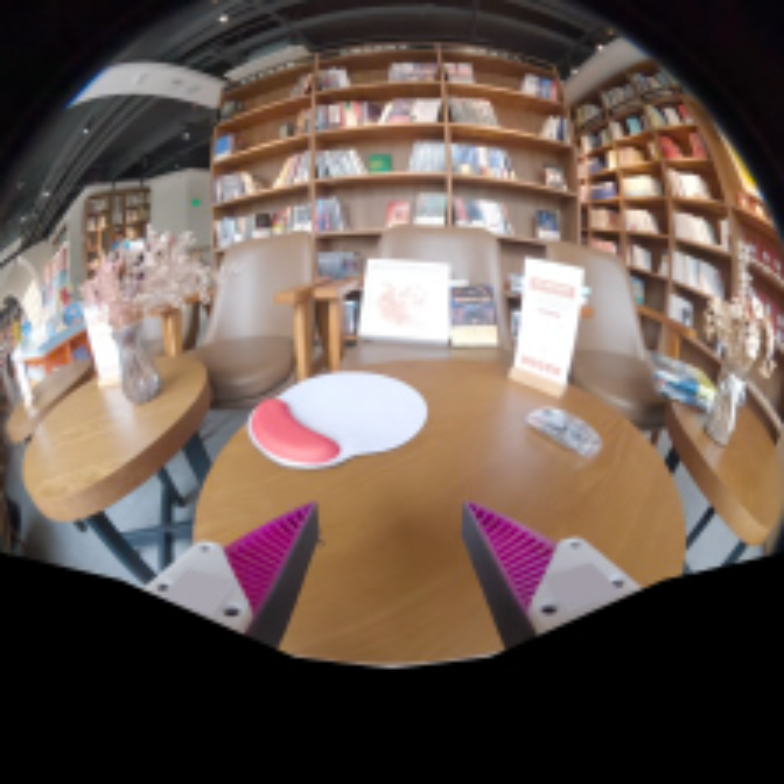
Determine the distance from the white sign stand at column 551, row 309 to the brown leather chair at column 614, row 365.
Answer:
25.7 inches
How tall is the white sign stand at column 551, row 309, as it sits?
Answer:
8.1 inches
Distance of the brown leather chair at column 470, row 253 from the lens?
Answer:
40.6 inches
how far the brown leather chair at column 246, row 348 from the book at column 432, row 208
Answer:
56.4 inches
